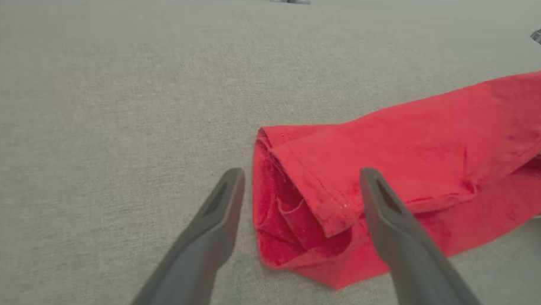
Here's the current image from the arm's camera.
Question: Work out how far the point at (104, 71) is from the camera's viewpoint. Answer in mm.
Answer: 250

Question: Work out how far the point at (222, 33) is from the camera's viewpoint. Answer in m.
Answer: 0.310

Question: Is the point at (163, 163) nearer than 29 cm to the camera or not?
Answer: Yes.

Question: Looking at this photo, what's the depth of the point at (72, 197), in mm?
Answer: 184

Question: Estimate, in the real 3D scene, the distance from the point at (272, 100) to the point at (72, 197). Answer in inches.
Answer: 6.2

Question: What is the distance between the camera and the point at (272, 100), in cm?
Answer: 25.6

